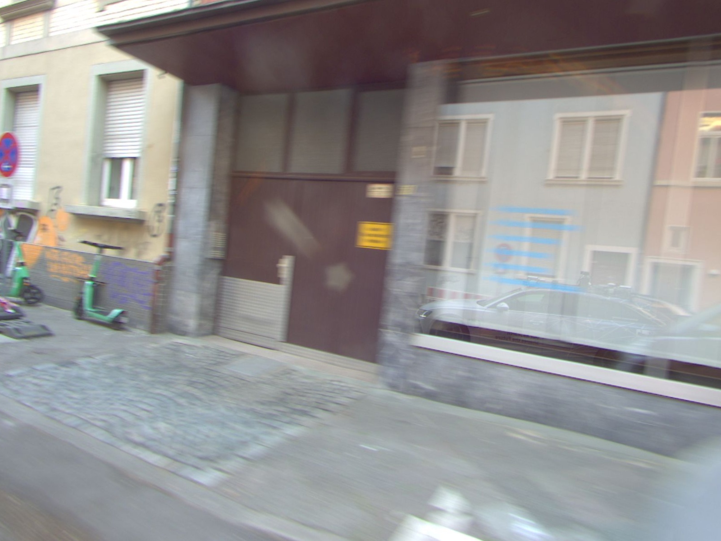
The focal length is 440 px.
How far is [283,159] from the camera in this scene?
6.05 m

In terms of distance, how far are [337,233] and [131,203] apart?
3.96 metres

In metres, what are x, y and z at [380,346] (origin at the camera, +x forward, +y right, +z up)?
(5.22, 0.24, -0.87)

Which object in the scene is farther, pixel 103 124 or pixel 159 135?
pixel 103 124

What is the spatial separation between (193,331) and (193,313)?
0.24 metres

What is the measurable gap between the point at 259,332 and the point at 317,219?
1723mm

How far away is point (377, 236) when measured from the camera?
17.5ft

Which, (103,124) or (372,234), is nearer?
(372,234)

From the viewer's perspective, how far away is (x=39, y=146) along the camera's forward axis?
8427mm

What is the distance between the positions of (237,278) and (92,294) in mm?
2170

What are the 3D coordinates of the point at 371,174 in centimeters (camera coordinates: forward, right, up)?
(533, 14, 110)

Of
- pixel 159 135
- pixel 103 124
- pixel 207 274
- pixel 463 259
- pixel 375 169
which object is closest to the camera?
pixel 463 259

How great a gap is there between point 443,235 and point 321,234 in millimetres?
1612

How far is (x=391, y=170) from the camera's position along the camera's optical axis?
5313 millimetres

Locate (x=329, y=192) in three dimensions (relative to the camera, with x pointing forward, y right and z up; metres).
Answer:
(5.64, -0.39, 0.94)

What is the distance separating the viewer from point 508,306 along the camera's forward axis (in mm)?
4679

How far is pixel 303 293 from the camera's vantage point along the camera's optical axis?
585 cm

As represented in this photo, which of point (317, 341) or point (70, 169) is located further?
point (70, 169)

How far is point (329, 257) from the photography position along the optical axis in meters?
5.66

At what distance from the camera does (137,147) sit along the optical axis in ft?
24.3

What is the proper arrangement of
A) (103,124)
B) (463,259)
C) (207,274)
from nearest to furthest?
(463,259), (207,274), (103,124)

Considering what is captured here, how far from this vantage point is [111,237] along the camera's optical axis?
23.9 feet

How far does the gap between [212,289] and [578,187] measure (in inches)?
193
